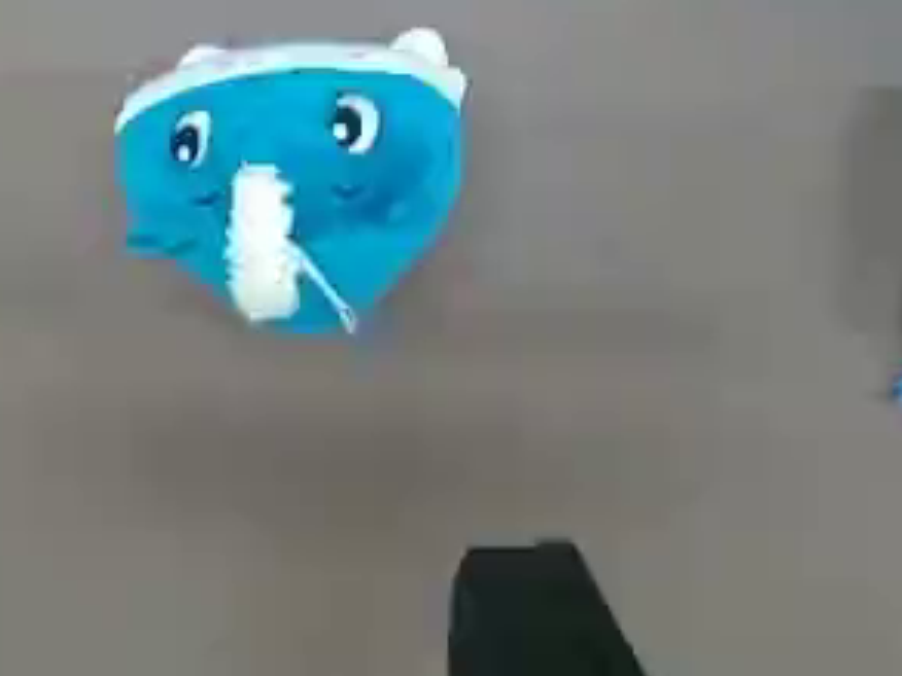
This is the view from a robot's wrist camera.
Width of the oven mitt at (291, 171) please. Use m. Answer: 0.130
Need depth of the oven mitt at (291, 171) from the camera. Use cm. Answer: 43.1
